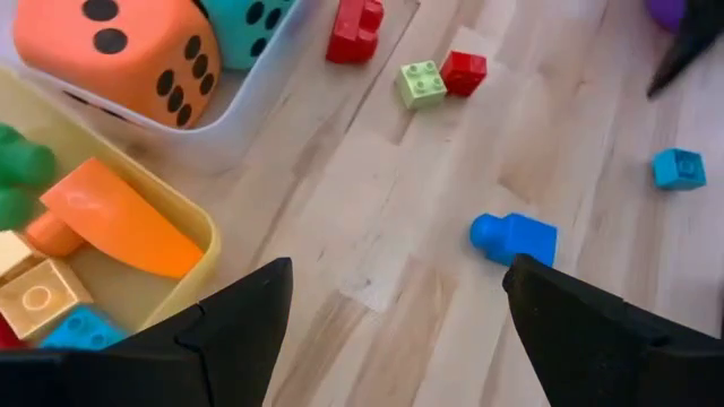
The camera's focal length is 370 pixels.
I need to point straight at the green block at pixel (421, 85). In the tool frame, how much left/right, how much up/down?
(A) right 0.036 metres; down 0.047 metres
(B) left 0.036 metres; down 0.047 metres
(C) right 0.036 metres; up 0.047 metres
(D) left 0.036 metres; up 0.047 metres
C
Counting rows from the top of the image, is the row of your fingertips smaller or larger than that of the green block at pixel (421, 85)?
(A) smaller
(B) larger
B
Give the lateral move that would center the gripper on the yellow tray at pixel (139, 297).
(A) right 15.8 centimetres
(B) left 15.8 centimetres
B
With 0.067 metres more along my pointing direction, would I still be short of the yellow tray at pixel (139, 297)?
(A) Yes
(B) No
A
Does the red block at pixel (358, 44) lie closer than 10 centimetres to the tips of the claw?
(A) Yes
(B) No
B
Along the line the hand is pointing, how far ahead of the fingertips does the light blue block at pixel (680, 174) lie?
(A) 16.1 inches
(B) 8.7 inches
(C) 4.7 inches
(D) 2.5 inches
B
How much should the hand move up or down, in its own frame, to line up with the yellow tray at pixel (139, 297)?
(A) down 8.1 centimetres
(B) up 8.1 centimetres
A
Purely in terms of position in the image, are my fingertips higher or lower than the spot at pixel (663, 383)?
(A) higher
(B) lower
A
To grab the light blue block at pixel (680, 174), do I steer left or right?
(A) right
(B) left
A
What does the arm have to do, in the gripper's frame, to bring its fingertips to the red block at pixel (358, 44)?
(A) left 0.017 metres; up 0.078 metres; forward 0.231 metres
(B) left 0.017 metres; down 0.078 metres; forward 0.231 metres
A
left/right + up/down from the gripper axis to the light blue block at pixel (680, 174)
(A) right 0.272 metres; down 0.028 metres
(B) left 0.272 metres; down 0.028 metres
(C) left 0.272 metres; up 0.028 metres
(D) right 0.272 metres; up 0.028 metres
A
